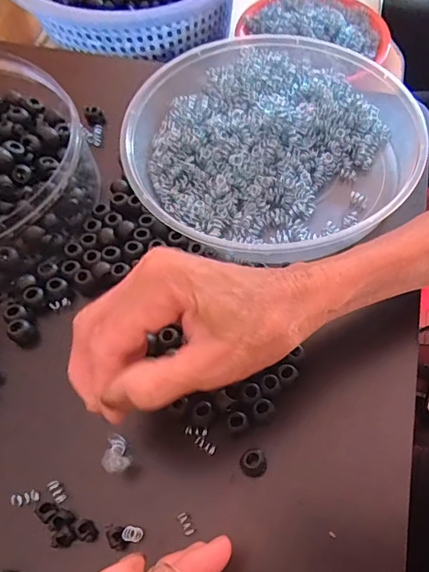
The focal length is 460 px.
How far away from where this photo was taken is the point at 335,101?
402 millimetres

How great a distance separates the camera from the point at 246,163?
15.18 inches

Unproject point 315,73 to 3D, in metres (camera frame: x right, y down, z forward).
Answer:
(0.096, -0.177, 0.424)

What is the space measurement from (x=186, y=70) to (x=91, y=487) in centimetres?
35.0

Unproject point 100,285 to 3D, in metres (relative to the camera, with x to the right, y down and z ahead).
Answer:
(-0.075, 0.006, 0.364)

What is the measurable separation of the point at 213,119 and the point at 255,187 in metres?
0.071

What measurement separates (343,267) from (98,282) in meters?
0.188

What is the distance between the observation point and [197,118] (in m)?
0.415

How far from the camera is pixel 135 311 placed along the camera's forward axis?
0.743ft

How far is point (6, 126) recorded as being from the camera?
434mm

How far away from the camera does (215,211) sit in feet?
1.251

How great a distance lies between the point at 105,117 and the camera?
48.0 centimetres

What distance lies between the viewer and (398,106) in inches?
15.85

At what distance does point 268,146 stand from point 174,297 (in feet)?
0.690

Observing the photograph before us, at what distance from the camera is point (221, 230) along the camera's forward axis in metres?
0.375

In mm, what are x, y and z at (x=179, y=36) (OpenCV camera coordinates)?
(-24, -269, 597)
